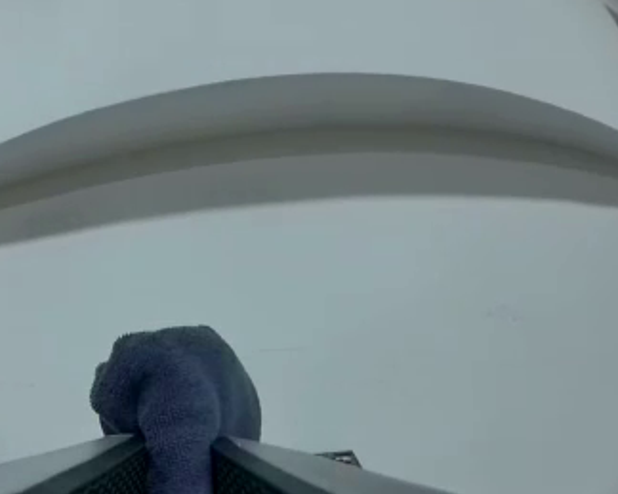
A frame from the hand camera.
From the viewpoint of this photo, the dark blue fuzzy cloth seen at (x=176, y=378) is 3.3 in away.
Between the point at (x=372, y=174) and the dark blue fuzzy cloth seen at (x=176, y=378), the distance is 23.9 in.
The point at (x=325, y=430) sits 20.0 in from the camera.
distance from the point at (x=33, y=330) to the point at (x=63, y=288) is roughly 5.1 in
Going straight from the point at (x=121, y=285) to the point at (x=397, y=334) covers 21.7 in.
The point at (x=176, y=426) lies at a distance from the point at (x=325, y=430) of about 20.7 in.
The camera's distance to the point at (x=121, y=285) comes out to 18.6 in.
Looking through the camera, the point at (x=63, y=288) is about 17.3 in away.
